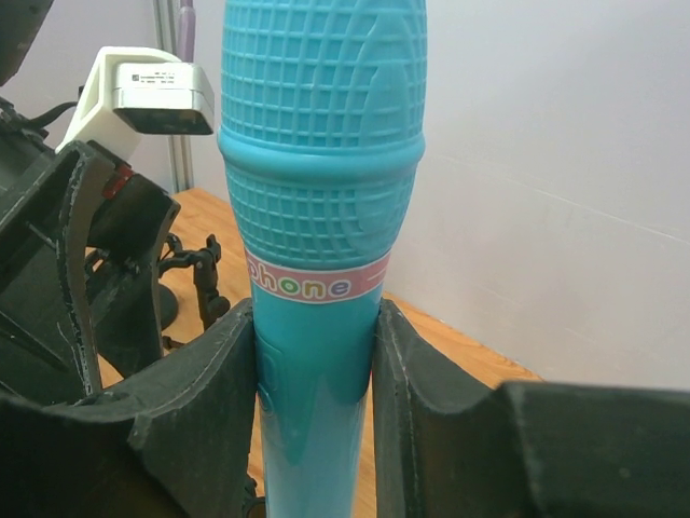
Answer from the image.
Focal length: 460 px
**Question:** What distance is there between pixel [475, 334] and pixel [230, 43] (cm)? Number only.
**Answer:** 62.2

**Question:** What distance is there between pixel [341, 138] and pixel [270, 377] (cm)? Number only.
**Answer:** 6.8

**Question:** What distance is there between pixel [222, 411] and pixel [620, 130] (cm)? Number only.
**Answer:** 48.6

